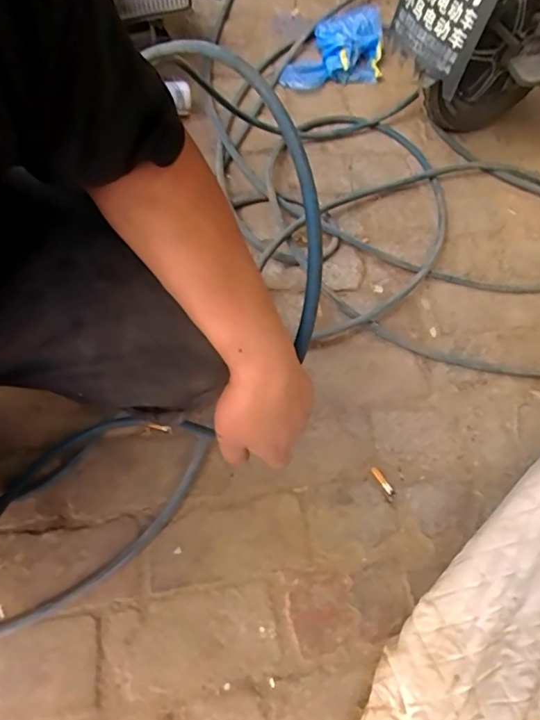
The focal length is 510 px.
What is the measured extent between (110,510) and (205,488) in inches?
5.61

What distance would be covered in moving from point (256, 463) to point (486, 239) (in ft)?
2.316

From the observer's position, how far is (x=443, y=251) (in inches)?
42.44

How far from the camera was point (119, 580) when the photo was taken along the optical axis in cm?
69.7

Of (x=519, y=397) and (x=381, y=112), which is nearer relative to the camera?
(x=519, y=397)

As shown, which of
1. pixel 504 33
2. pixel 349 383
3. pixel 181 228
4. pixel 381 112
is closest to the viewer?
pixel 181 228

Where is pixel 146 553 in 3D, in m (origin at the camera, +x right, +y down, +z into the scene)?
(-0.177, 0.278, 0.728)

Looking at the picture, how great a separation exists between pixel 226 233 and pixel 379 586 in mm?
575

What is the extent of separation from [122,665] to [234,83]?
1.164 metres

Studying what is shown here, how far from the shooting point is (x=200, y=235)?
0.425 meters

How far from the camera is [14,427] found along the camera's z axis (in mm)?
793

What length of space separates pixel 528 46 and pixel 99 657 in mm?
1324

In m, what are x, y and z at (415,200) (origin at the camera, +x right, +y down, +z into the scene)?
(0.321, -0.350, 1.119)

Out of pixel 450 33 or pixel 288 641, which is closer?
pixel 288 641

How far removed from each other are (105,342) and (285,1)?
1336 mm

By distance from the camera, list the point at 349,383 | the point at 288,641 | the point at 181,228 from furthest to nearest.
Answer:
the point at 349,383 > the point at 288,641 > the point at 181,228

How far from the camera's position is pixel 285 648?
2.283 ft

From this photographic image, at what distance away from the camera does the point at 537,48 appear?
1038 mm

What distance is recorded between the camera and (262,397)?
429 millimetres

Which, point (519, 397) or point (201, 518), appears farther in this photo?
point (519, 397)

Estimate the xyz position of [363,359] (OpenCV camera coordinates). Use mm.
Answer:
(171, 0, 923)

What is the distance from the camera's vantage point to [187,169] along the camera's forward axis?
422 mm

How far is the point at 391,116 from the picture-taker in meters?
1.243
